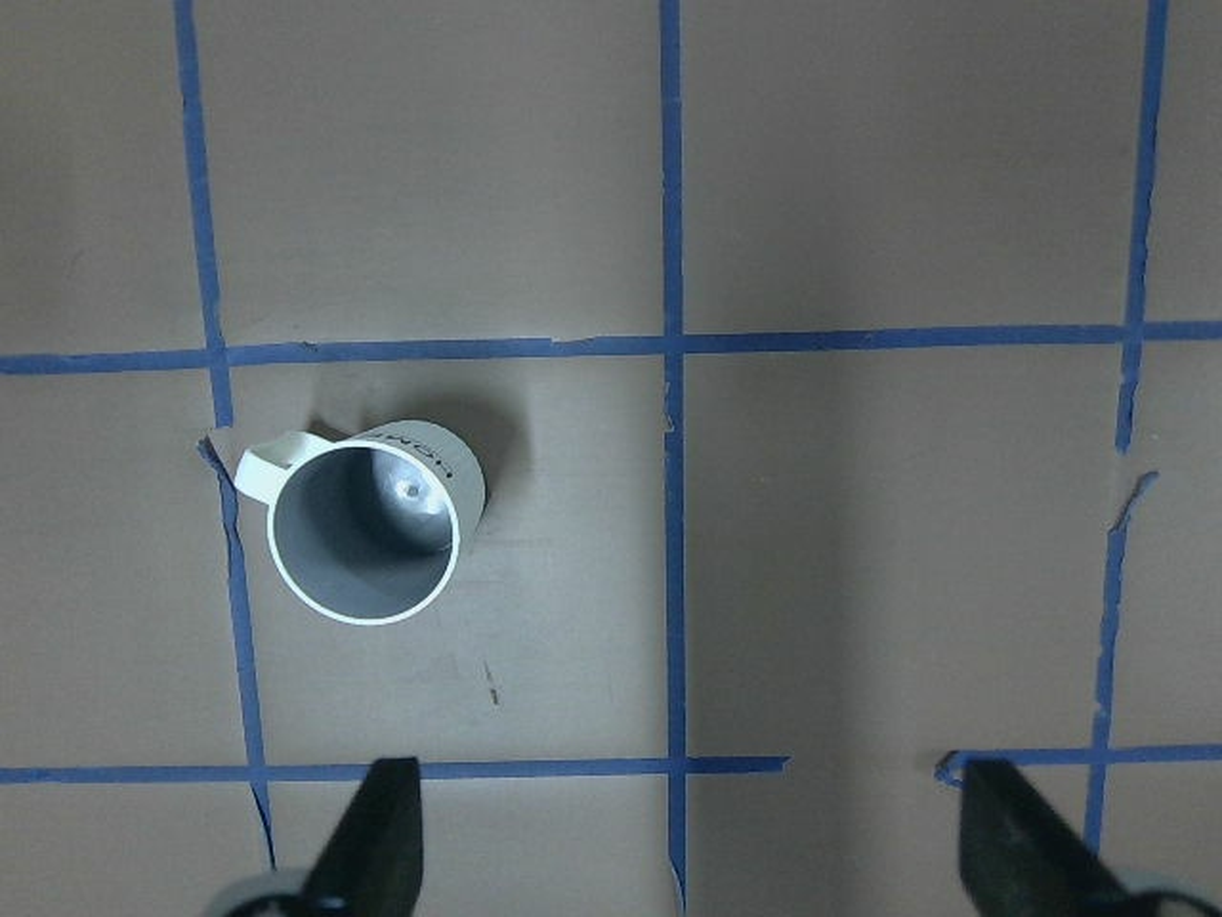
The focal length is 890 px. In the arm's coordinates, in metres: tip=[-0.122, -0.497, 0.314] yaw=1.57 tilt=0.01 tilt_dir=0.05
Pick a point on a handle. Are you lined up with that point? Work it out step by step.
Handle: pixel (264, 467)
Where the gripper would land: (643, 493)
Offset right in the picture ≈ -0.171 m
Offset up in the picture ≈ 0.030 m
Picture right, in the arm's axes = (cos(yaw), sin(yaw)) = (cos(1.57), sin(1.57)) = (0.001, 1.000)
Picture up, in the arm's axes = (-sin(yaw), cos(yaw)) = (-1.000, 0.001)
Move = offset right · picture right + offset up · picture up = -0.171 · (0.001, 1.000) + 0.030 · (-1.000, 0.001) = (-0.030, -0.171) m
Goal = tip + move = (-0.122, -0.497) + (-0.030, -0.171) = (-0.152, -0.668) m
Length of the move = √((-0.030)² + (-0.171)²) = 0.174 m
Lined up (within 0.02 m)? 0.174 ≥ 0.02, so no
